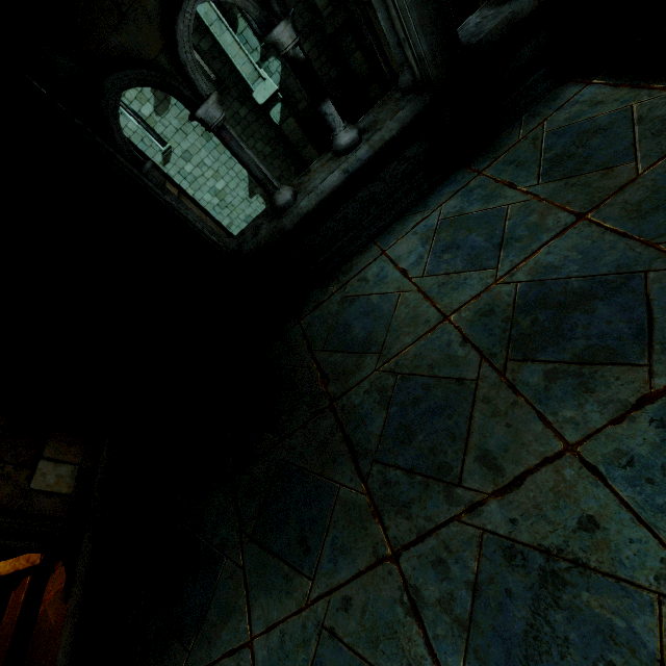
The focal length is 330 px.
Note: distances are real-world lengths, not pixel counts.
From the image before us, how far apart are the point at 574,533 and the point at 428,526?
0.84 metres

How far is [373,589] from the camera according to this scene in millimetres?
2277

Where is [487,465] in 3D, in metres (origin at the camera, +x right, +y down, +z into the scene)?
(1.05, 0.90, 2.27)

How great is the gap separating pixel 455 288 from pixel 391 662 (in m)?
2.80

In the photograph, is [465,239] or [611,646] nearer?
[611,646]

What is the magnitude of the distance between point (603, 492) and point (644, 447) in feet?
1.12

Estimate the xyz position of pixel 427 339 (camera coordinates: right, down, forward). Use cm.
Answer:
(86, 6, 305)

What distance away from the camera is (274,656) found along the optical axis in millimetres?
2422

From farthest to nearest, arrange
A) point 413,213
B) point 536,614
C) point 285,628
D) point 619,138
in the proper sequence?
point 413,213 → point 619,138 → point 285,628 → point 536,614

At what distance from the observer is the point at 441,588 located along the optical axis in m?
2.07

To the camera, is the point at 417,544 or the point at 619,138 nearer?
the point at 417,544

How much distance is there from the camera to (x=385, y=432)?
2818mm

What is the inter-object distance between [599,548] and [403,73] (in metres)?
4.32

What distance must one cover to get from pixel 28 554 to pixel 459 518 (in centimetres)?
490

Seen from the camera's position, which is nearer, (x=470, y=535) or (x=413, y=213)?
(x=470, y=535)

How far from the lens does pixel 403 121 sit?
354cm

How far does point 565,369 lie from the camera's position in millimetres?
2291

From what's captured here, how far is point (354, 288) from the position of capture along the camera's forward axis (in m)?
4.00

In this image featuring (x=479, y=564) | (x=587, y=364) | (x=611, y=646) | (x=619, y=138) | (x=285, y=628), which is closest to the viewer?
(x=611, y=646)

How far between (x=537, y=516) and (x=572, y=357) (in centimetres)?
107

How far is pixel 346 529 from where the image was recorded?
8.51 ft

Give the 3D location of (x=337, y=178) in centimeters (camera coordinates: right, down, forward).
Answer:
(5, -171, 370)

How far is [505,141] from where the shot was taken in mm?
3816
